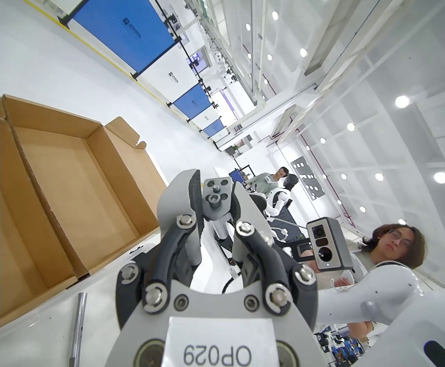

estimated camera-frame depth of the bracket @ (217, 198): 12cm
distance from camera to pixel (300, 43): 421cm
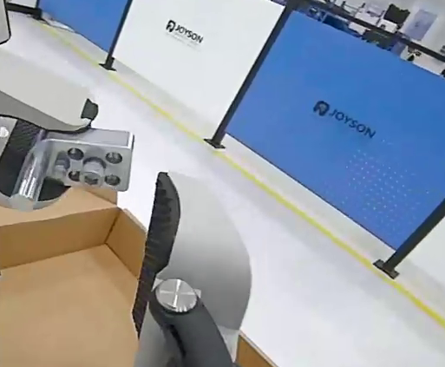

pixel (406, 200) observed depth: 244cm
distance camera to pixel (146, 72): 336cm
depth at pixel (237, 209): 231cm
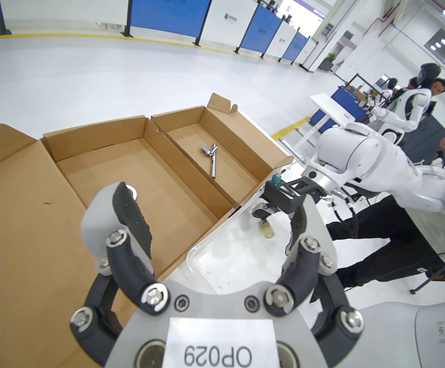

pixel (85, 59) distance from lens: 147cm
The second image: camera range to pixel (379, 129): 249cm
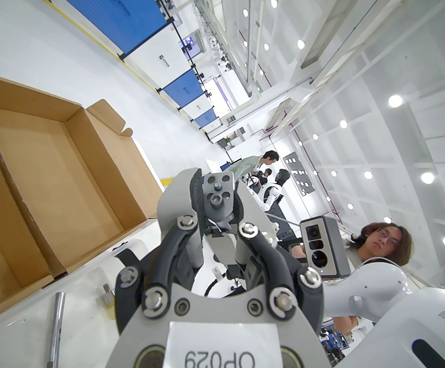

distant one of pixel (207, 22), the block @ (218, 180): Pixel (207, 22)
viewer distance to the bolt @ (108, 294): 28cm
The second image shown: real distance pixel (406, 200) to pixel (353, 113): 52cm
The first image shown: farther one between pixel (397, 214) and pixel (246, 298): Pixel (397, 214)
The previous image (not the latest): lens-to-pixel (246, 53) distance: 407cm
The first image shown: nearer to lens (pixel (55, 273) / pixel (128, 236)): Pixel (55, 273)
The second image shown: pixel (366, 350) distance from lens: 184cm
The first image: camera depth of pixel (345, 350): 393cm
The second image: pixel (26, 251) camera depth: 46cm
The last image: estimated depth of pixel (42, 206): 26cm
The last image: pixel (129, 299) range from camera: 6cm
